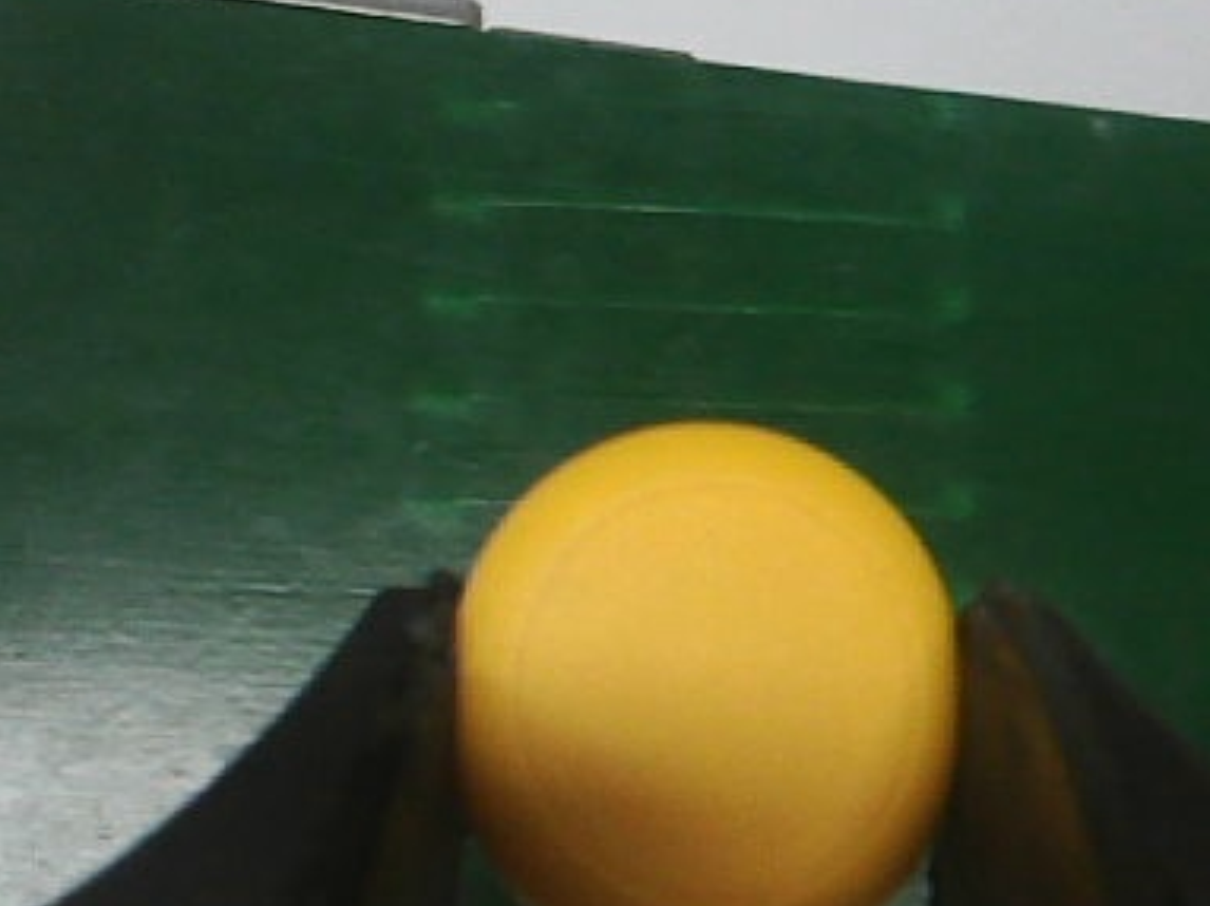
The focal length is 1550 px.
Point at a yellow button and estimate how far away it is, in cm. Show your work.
Pixel: (707, 695)
Edges: (457, 701), (958, 701)
Size in the image = 958 − 457 = 501 px
Actual size ≈ 3.7 cm
Distance from the camera = focal length × actual size ÷ size in the image = 1550 × 3.7 ÷ 501 = 11.4 cm
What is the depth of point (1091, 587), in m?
0.223
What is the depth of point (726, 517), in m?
0.116
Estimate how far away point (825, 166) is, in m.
0.238
